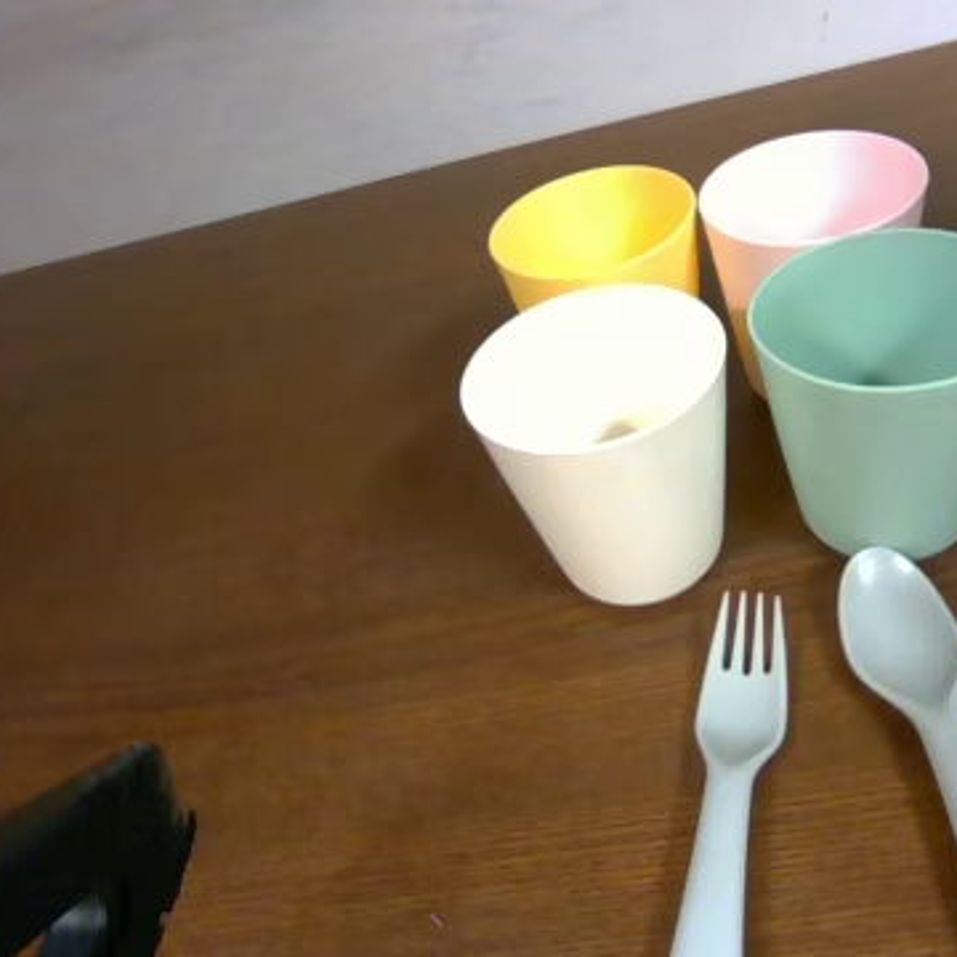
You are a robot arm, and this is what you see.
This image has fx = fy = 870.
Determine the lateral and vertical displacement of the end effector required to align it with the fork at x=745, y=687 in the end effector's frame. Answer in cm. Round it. 4cm right, 9cm down
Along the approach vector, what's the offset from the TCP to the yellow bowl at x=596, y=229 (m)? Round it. 0.28m
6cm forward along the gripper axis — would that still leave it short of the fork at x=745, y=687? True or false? true
